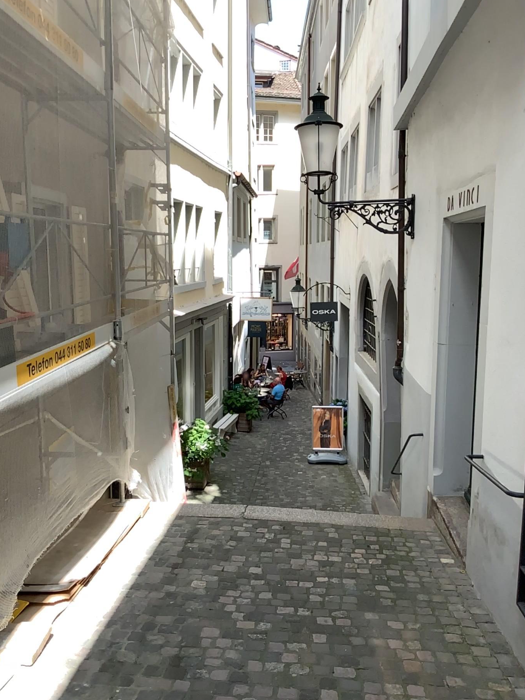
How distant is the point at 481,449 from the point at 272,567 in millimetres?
1608

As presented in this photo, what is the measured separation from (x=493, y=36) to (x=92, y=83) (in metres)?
2.77

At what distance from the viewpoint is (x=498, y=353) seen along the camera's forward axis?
349 centimetres

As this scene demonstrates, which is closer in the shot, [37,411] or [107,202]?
[37,411]

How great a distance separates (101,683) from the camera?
2.76 metres

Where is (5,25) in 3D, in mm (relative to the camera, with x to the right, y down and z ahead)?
(-1288, -1628, 3103)

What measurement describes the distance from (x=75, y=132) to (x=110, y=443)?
7.57ft

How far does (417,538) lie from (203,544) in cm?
166

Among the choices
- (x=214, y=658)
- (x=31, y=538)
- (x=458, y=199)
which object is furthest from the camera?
(x=458, y=199)

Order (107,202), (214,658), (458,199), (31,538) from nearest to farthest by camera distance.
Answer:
(214,658) → (31,538) → (458,199) → (107,202)

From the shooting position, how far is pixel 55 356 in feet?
12.9

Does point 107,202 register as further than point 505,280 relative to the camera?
Yes

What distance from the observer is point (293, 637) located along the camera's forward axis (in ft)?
10.6

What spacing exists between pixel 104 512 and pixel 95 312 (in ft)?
4.97

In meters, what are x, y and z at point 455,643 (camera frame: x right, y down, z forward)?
(0.99, 1.51, 3.19)

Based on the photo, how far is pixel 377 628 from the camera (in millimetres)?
3329

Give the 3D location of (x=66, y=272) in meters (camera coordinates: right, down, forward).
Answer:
(-1.28, -0.51, 4.03)

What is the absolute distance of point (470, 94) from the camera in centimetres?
383

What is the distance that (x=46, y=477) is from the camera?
3.61 metres

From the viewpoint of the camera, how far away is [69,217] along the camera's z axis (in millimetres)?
4061

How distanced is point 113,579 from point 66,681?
1.16 metres

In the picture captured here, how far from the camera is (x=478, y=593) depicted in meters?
3.71
